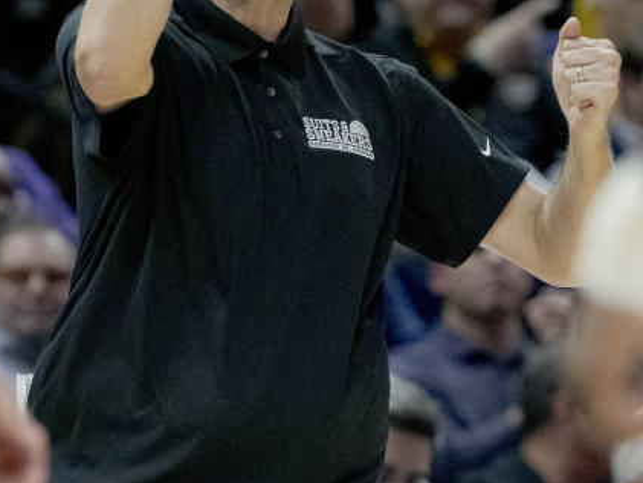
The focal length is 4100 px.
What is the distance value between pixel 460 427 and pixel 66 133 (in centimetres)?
280

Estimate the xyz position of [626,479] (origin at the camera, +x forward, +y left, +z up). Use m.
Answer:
(11.01, -0.82, -0.64)

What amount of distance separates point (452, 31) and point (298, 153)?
25.7 ft

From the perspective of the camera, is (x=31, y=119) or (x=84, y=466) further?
(x=31, y=119)

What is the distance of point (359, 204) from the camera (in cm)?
718

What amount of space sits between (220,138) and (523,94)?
24.3 feet

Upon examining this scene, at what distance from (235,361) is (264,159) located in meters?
0.47

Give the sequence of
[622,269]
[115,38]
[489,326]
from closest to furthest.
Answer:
[622,269], [115,38], [489,326]

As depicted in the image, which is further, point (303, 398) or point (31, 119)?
point (31, 119)

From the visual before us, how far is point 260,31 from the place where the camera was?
7.43 m

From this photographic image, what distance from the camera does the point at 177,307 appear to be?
269 inches

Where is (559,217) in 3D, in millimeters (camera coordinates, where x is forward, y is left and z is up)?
(7490, -435, 43)

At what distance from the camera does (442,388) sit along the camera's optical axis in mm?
12445

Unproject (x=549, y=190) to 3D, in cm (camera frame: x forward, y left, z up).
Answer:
(781, -43, 10)

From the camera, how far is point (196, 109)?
7.10 metres

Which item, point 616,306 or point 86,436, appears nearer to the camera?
point 616,306

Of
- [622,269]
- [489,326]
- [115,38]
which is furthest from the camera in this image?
[489,326]

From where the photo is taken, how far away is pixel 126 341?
6839 millimetres

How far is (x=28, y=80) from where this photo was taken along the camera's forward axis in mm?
15133

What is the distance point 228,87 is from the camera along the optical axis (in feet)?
23.6

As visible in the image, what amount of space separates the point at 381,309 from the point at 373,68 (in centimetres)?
54

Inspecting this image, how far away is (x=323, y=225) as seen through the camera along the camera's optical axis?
7.05m

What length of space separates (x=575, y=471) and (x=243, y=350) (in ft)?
15.6
